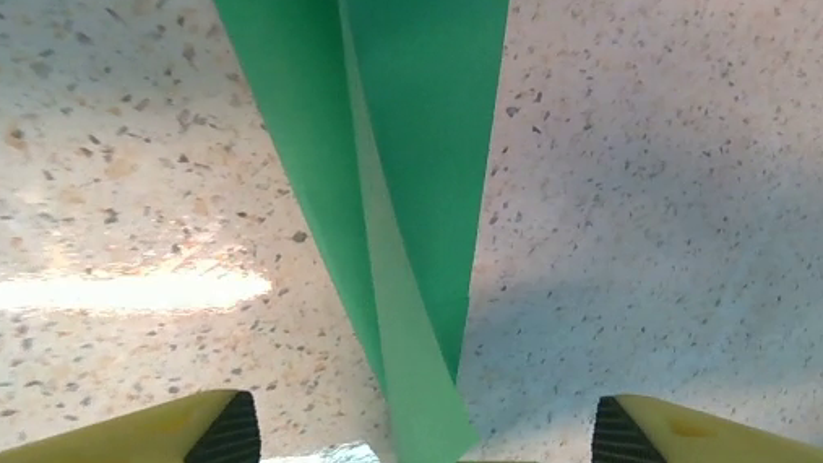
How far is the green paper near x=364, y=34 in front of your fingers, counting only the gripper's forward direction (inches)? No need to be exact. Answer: Approx. 3 inches.
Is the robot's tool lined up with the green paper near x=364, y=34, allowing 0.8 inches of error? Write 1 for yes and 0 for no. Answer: 0
